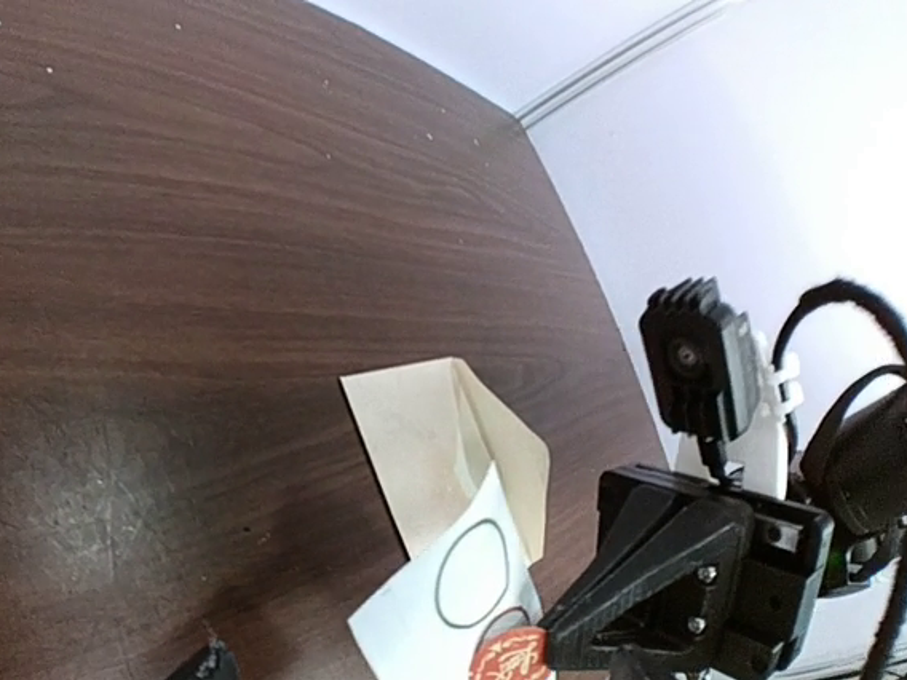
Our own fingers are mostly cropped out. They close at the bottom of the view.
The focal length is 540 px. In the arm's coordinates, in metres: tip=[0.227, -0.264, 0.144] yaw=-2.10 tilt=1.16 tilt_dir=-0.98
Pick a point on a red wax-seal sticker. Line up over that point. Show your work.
Red wax-seal sticker: pixel (508, 663)
Where the gripper would land: (169, 664)
Offset right in the image ≈ 0.056 m
Offset up in the image ≈ 0.006 m
Image right, in the arm's axes = (cos(yaw), sin(yaw)) = (cos(-2.10), sin(-2.10)) = (-0.505, -0.863)
Image up, in the arm's axes = (-sin(yaw), cos(yaw)) = (0.863, -0.505)
Move = offset right × image right + offset up × image up = 0.056 × (-0.505, -0.863) + 0.006 × (0.863, -0.505) = (-0.023, -0.051) m
Target = tip + move = (0.227, -0.264) + (-0.023, -0.051) = (0.204, -0.315) m
Length of the move = √((-0.023)² + (-0.051)²) = 0.056 m
Lined up already (within 0.02 m)? 0.056 ≥ 0.02, so no
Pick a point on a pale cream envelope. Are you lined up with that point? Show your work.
Pale cream envelope: pixel (433, 426)
Where the gripper would land: (169, 664)
Offset right in the image ≈ 0.143 m
Offset up in the image ≈ 0.161 m
Image right, in the arm's axes = (cos(yaw), sin(yaw)) = (cos(-2.10), sin(-2.10)) = (-0.505, -0.863)
Image up, in the arm's axes = (-sin(yaw), cos(yaw)) = (0.863, -0.505)
Move = offset right × image right + offset up × image up = 0.143 × (-0.505, -0.863) + 0.161 × (0.863, -0.505) = (0.067, -0.205) m
Target = tip + move = (0.227, -0.264) + (0.067, -0.205) = (0.294, -0.469) m
Length of the move = √(0.067² + (-0.205)²) = 0.216 m
Lined up (within 0.02 m)? 0.216 ≥ 0.02, so no
